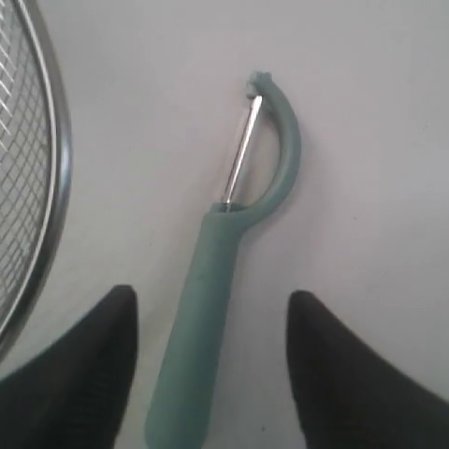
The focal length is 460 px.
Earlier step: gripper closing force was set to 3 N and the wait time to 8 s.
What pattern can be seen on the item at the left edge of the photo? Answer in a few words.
A criss-cross wire mesh
Verify: TCP axis passes within 5 centimetres of the peeler seen at (208, 299). (Y/N)
Y.
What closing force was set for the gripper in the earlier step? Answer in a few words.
3 N
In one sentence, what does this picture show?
A green-handled peeler with a metal blade lies on a pale surface between two dark gripper fingers, with part of a wire mesh item at the left edge.
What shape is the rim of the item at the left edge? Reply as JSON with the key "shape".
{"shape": "curved"}
